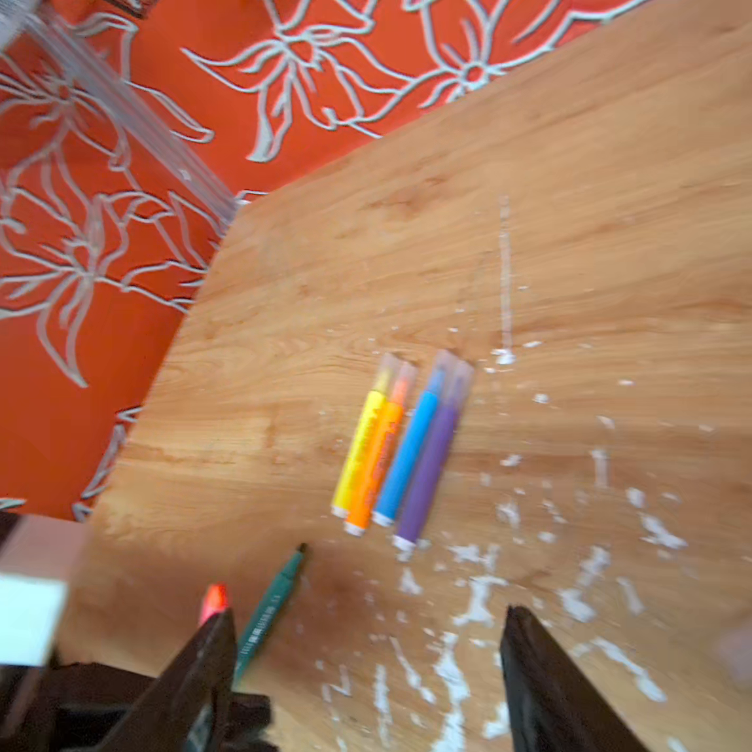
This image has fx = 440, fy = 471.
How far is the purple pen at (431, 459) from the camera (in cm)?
30.0
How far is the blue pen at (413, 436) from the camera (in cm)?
31.7
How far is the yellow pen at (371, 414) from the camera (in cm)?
34.7
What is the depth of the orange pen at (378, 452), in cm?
32.8
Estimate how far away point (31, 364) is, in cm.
59.9
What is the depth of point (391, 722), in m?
0.255
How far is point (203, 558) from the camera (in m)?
0.419
